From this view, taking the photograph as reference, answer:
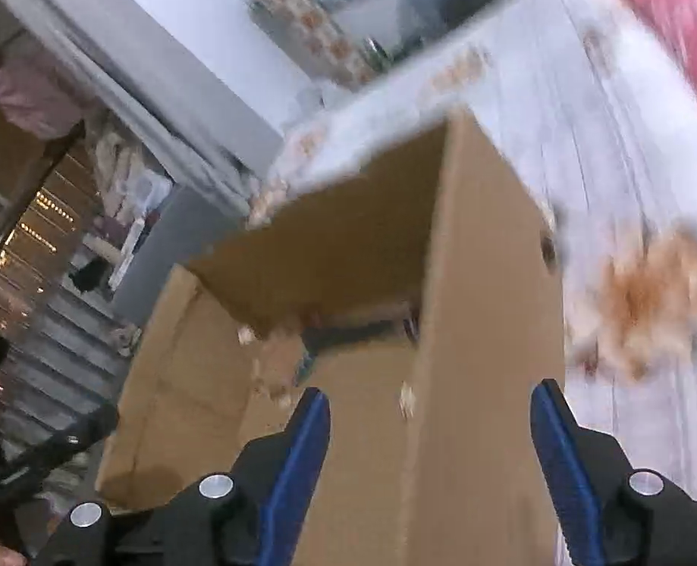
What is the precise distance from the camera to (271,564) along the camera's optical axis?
0.068 meters

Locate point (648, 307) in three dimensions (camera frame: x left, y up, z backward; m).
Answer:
(-0.141, -0.012, -0.188)

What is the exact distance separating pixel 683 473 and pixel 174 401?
0.368 meters

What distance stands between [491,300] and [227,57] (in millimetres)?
1957

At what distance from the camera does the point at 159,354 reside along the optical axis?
37.4 centimetres

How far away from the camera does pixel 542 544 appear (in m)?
0.160

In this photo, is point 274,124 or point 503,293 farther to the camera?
point 274,124

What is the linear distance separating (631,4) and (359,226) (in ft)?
1.135

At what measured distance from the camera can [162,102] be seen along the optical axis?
5.809 ft

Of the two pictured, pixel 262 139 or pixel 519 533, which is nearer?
pixel 519 533

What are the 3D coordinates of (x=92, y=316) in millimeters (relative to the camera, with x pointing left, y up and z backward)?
(1526, -192, -2466)

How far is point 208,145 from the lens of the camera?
194.7cm

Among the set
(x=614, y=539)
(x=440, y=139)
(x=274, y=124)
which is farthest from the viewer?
(x=274, y=124)

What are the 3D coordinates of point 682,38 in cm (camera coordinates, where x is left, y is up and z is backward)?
(-24.1, 18.7, -24.6)

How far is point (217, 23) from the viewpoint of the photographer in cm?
177.1

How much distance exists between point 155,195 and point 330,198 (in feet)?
5.511

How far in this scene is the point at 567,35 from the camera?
14.02 inches

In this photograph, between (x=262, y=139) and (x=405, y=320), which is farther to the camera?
(x=262, y=139)

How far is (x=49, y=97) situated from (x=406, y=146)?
270.5cm

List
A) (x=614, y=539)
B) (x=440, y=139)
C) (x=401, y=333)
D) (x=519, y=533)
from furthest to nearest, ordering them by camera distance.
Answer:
(x=401, y=333) > (x=440, y=139) > (x=519, y=533) > (x=614, y=539)

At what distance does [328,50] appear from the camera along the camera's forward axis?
1.921 meters

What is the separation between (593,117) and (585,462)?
0.285m

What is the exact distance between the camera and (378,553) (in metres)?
0.237
